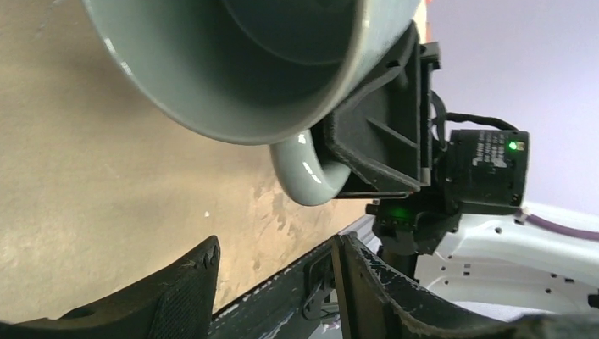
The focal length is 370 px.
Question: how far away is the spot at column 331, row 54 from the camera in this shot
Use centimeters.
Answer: 16.2cm

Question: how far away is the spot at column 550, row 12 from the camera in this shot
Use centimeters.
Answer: 64.9cm

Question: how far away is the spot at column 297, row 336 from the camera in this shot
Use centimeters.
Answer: 48.6cm

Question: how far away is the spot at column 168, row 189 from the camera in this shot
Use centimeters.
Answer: 27.8cm

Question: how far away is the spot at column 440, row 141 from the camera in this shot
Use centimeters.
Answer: 27.1cm

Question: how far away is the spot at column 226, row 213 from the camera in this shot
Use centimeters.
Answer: 34.5cm

